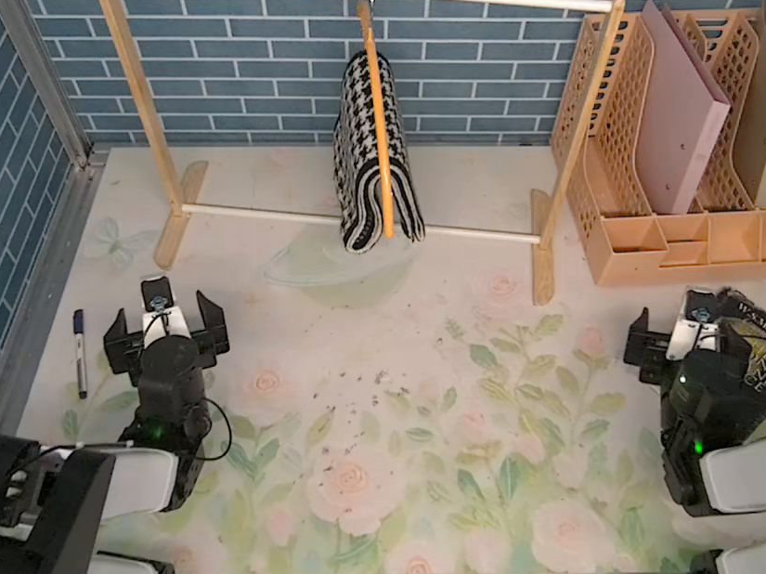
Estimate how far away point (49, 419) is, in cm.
91.9
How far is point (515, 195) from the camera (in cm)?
117.1
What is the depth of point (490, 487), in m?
0.860
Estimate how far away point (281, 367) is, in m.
0.966
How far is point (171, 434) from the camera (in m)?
0.709
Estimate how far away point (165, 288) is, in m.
0.766
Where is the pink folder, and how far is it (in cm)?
(685, 110), 89.0 cm
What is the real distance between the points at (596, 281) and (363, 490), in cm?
46.8
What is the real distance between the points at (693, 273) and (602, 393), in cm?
25.7
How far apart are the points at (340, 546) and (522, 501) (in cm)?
23.0
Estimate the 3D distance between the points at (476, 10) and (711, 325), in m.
0.568
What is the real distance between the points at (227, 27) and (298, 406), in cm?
59.0
